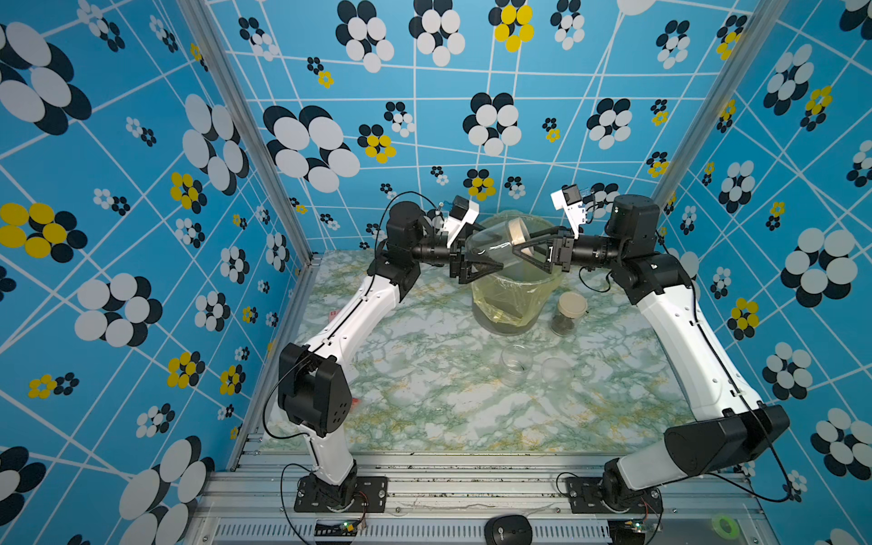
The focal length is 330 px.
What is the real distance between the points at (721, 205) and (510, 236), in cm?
63.5
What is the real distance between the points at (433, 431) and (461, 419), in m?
0.078
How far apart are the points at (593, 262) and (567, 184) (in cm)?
55.1
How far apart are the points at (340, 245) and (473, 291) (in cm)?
59.7
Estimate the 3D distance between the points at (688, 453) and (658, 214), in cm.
34.1
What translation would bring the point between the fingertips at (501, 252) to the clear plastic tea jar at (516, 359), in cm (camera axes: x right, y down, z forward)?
9.2, 27.8, 30.4
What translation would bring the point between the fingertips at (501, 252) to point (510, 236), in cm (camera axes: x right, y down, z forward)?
0.7, -2.4, -5.3
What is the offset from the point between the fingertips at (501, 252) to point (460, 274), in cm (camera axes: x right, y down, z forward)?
-8.2, 4.5, -3.5
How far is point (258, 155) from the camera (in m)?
0.938
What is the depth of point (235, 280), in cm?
87.2
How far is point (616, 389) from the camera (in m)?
0.911
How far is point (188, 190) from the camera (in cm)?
71.2
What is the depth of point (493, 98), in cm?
86.2
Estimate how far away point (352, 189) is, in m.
1.058
